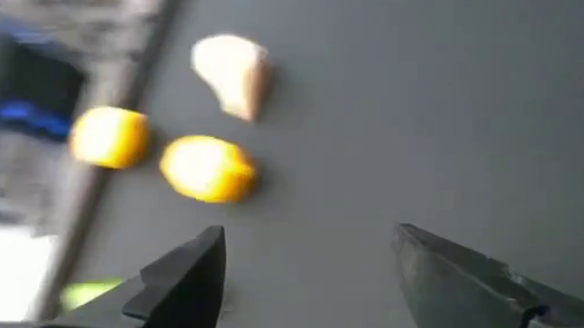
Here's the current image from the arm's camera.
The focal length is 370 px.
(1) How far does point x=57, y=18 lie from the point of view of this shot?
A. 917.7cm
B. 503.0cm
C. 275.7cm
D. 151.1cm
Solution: C
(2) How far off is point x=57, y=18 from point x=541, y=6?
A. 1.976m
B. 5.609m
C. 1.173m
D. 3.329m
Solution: D
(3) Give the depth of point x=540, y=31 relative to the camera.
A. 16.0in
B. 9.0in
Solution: B
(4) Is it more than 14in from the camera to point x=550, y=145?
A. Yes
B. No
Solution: B
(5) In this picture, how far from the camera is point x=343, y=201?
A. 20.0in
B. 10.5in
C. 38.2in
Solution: B
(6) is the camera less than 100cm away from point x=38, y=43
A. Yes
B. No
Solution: B
